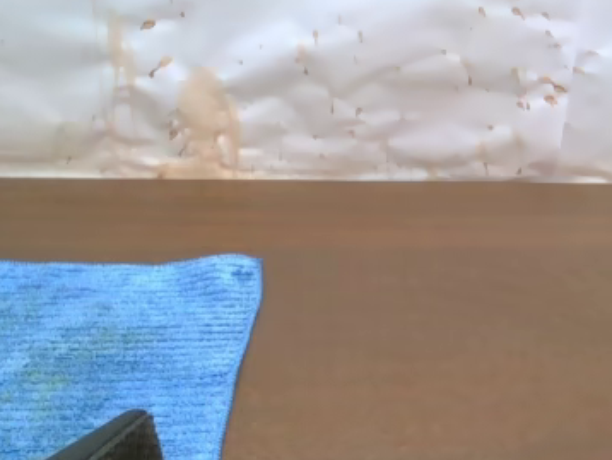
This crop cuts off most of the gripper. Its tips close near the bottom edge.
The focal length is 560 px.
Need to know: does aligning with the blue cloth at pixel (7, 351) require a leftward move of the jaws?
yes
how far forward must the claw go to be level with the blue cloth
Round it.
The blue cloth: 20 cm.
